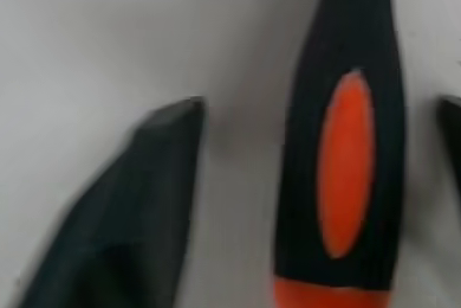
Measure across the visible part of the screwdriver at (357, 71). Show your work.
Physical size ≈ 2.1 cm
Endpoints: (296, 66), (401, 75)
Apparent size = sqrt((401 - 296)^2 + (75 - 66)^2) = 105 px
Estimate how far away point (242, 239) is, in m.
0.090
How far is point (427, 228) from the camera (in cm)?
9.2
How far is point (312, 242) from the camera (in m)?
0.082
